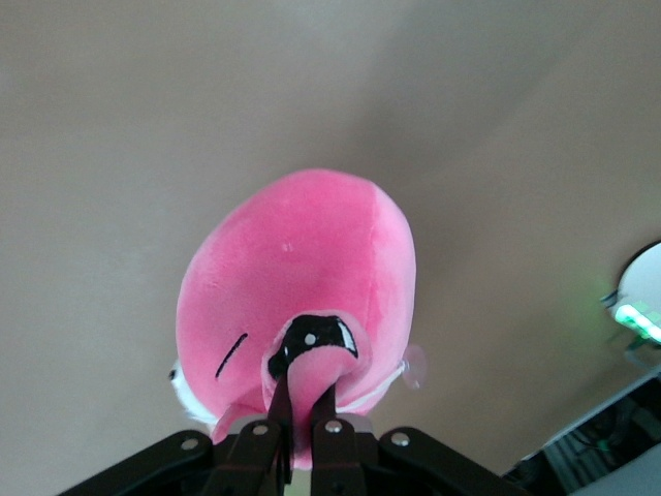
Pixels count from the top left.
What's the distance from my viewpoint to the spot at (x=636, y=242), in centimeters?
59.8 centimetres
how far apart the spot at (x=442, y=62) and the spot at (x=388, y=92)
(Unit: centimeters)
7.2 centimetres
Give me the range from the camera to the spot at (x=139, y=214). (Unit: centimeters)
56.5 centimetres
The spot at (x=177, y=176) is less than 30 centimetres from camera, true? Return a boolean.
false
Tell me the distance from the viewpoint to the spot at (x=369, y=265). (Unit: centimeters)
17.9 centimetres
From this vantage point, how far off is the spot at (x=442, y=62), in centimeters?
48.3 centimetres
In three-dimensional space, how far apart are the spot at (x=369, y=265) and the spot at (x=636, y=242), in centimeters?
60.9 centimetres
